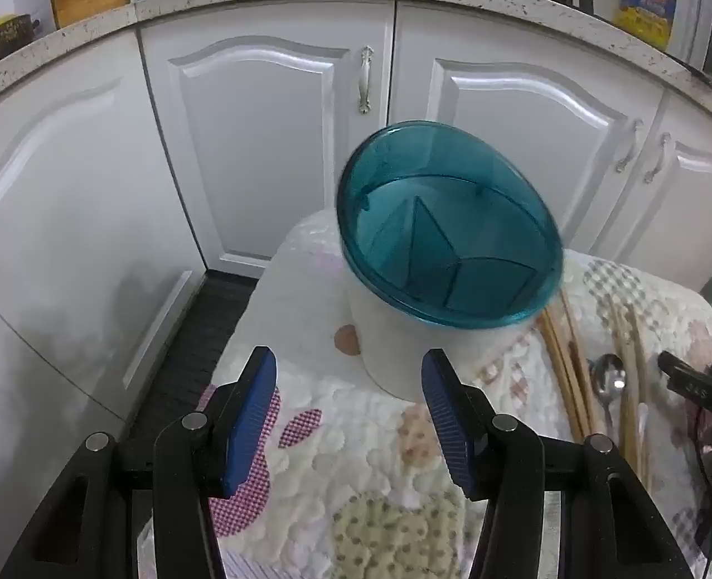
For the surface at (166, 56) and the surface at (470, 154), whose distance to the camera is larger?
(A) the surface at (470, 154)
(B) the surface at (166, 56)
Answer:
B
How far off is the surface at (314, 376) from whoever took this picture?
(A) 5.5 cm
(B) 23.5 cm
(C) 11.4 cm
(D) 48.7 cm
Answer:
B
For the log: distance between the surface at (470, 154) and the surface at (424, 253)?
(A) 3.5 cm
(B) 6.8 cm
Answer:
B
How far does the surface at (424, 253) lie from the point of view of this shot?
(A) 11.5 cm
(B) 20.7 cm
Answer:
B
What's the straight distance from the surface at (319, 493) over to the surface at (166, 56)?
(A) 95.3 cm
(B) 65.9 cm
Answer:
B
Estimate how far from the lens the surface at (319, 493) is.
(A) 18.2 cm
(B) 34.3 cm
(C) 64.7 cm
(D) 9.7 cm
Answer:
A
